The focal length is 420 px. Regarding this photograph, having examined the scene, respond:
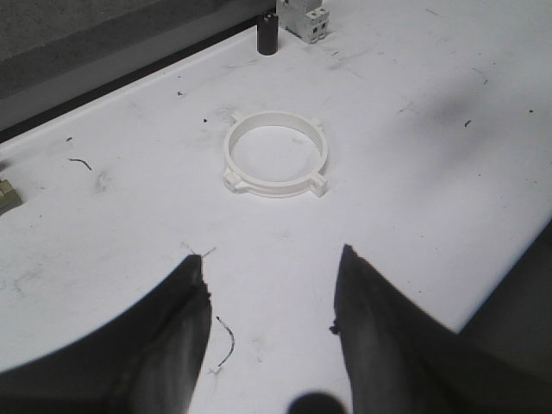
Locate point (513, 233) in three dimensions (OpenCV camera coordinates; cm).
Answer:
(24.1, 4.6, 43.5)

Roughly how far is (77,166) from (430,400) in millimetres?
482

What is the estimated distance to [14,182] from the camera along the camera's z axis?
45.9 centimetres

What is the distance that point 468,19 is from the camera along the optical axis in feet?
2.287

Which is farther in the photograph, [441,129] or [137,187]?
[441,129]

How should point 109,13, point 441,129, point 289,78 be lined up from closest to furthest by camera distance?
point 109,13 → point 441,129 → point 289,78

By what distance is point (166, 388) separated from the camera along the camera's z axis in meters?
0.081

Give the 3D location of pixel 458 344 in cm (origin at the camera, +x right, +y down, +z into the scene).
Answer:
(3.2, 2.8, 7.6)

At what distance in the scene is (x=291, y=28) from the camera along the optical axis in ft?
2.132

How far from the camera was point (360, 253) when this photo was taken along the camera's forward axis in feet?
1.369

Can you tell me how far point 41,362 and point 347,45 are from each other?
0.641 m

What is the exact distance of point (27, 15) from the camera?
0.490 meters

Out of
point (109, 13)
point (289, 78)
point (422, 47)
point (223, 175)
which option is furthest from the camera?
point (422, 47)

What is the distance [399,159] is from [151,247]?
294 mm

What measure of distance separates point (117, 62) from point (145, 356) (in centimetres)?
54.3

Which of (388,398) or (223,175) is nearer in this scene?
(388,398)

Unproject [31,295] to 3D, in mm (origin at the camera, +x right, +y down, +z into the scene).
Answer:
(-219, 96, 381)

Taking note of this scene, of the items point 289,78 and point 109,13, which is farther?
point 289,78

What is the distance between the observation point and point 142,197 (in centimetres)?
45.2

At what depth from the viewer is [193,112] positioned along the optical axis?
0.539 m

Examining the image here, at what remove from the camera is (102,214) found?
17.22 inches

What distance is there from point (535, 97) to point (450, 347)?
0.611 metres

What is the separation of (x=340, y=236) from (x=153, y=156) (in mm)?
232
